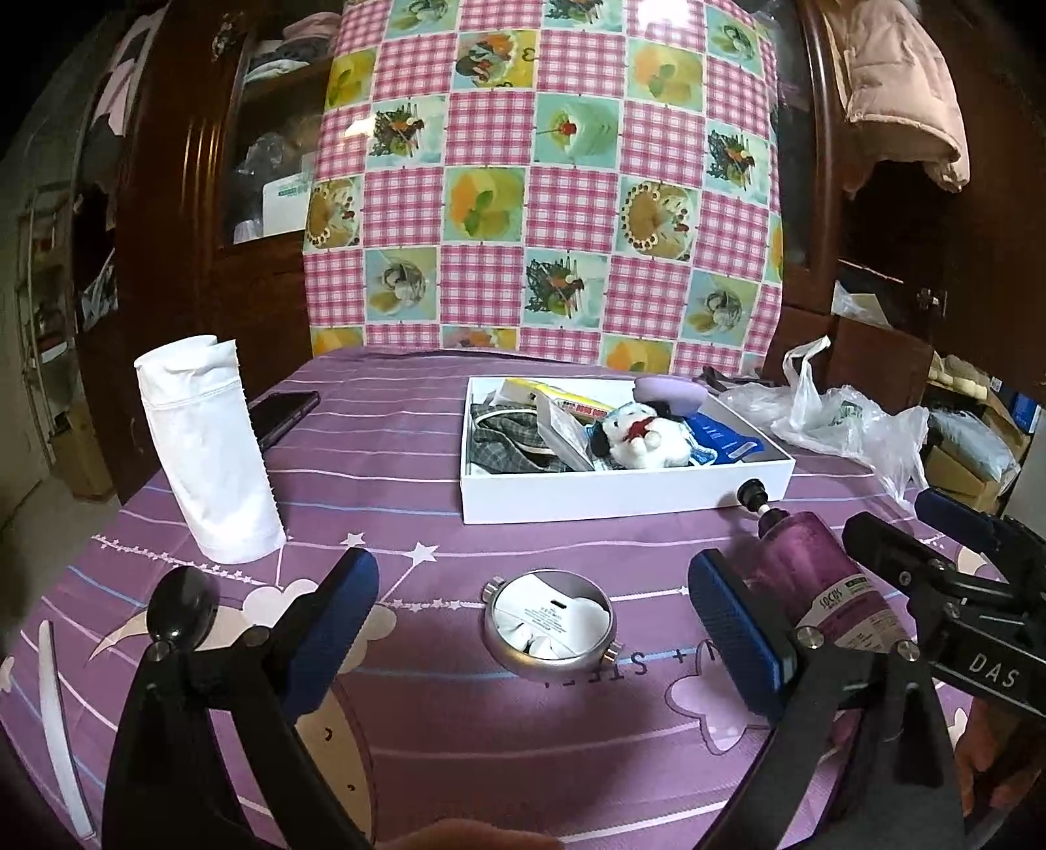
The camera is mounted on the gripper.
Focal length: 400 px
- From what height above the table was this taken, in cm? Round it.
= 17
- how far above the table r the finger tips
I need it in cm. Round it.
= 8
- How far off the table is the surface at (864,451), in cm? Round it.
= 4
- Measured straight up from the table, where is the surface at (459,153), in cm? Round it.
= 32
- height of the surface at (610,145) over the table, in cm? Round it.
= 34
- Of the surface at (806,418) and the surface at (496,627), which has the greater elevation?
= surface at (806,418)
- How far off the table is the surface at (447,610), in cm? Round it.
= 0
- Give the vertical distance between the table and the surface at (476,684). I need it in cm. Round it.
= 0
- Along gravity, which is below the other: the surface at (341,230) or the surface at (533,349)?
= surface at (533,349)
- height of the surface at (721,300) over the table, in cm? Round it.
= 13
